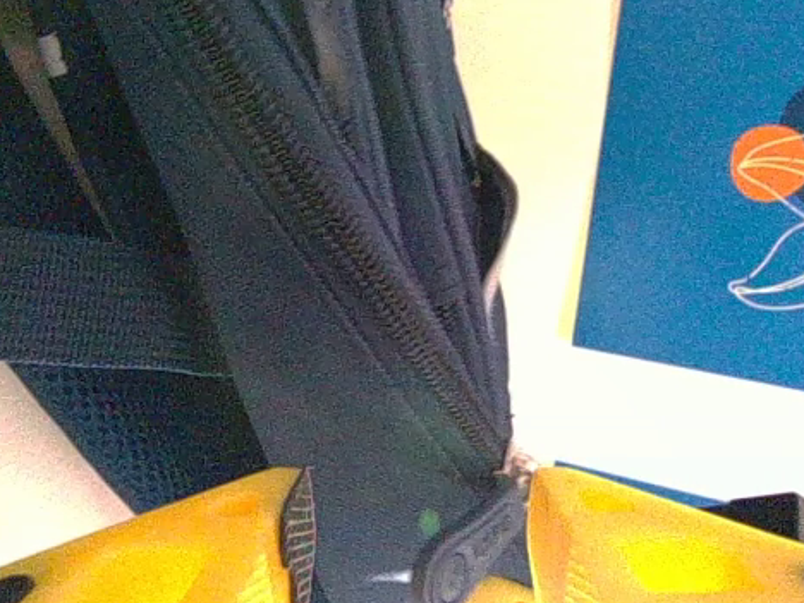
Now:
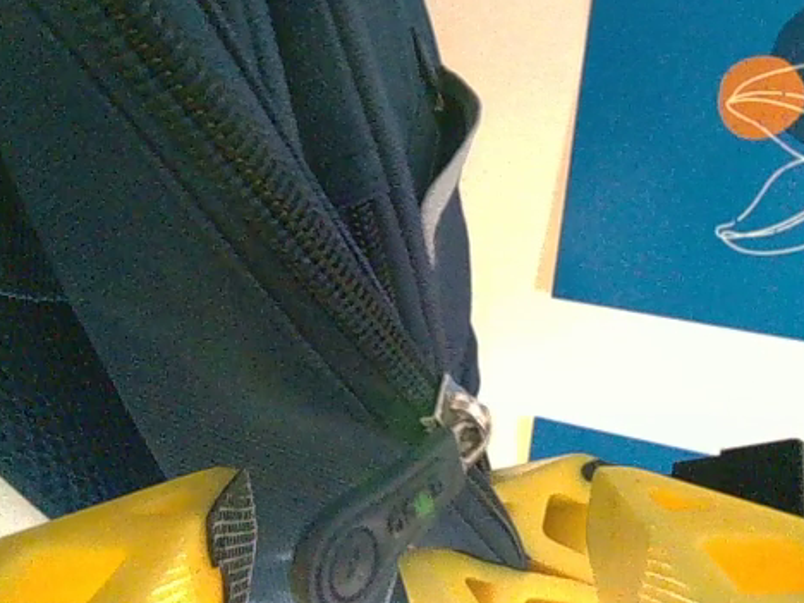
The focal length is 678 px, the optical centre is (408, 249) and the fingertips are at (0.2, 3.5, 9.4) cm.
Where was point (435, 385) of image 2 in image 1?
[501, 445]
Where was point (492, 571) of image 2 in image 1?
[532, 597]
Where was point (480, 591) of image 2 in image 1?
out of view
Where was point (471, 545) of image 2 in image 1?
[521, 574]
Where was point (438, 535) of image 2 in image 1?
[500, 564]
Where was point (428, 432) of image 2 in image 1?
[499, 482]
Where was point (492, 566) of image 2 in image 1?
[529, 590]
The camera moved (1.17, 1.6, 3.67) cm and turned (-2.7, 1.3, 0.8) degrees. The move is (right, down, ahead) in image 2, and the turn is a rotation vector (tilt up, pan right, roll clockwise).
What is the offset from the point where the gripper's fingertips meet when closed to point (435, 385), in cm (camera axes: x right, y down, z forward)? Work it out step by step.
Match in image 1: (501, 445)
Lens distortion: small
With the camera's turn undone = (501, 445) rotated by (2.7, -1.3, -0.8) degrees = (487, 409)
Disparity in x = 487 - 435 = 52 px
Pixels from centre = 487 - 408 = 79 px
Depth = (focal length * move right - pixels from centre * move ahead) / disparity = (678 * 1.17 - 79 * 3.67) / 52 = (793.26 - 289.93) / 52 = 503.33 / 52 = 9.7 cm
Right of the camera = (x - centre x) * depth / focal length = (435 - 408) * 9.7 / 678 = 0.4 cm
Down from the camera = (y - centre y) * depth / focal length = (385 - 249) * 9.7 / 678 = 1.9 cm
From the fingertips = (right, down, depth) - fingertips = (0.4, 1.9, 9.7) - (0.2, 3.5, 9.4) = (0.2, -1.6, 0.3) cm
Would the fingertips close on that exact spot? maybe
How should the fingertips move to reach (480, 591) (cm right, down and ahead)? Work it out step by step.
Match in image 1: out of view, so can't triangulate
Depth ≈ 13.5 cm
Right of the camera = (x - centre x) * depth / focal length = (480 - 408) * 13.5 / 678 = 1.4 cm
Down from the camera = (y - centre y) * depth / focal length = (591 - 249) * 13.5 / 678 = 6.8 cm
From the fingertips = (right, down, depth) - fingertips = (1.4, 6.8, 13.5) - (0.2, 3.5, 9.4) = (1.2, 3.3, 4.1) cm
Would the fingertips close on that exact spot? no
